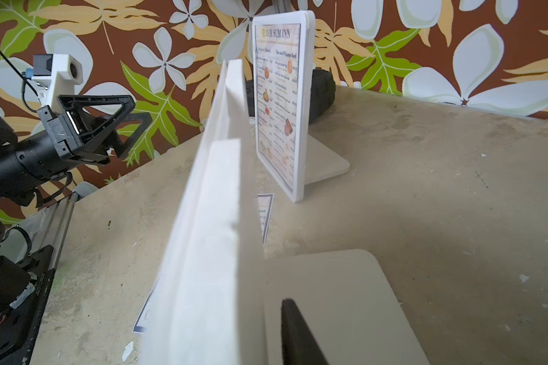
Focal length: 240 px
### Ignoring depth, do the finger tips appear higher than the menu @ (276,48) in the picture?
no

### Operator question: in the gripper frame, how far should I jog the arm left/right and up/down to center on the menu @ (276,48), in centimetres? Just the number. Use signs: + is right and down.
3.1, -9.0

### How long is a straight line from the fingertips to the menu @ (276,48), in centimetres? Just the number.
29.7

